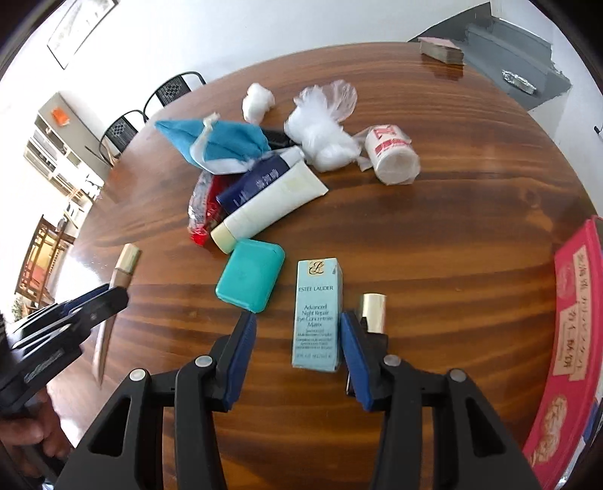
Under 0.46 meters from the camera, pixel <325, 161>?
Yes.
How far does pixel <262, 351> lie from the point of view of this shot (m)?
About 0.147 meters.
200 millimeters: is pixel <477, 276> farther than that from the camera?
No.
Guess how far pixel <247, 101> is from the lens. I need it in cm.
About 26.7 centimeters.
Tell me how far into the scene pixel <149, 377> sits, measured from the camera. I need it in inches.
About 2.5 inches.
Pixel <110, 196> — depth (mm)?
About 379 millimeters.
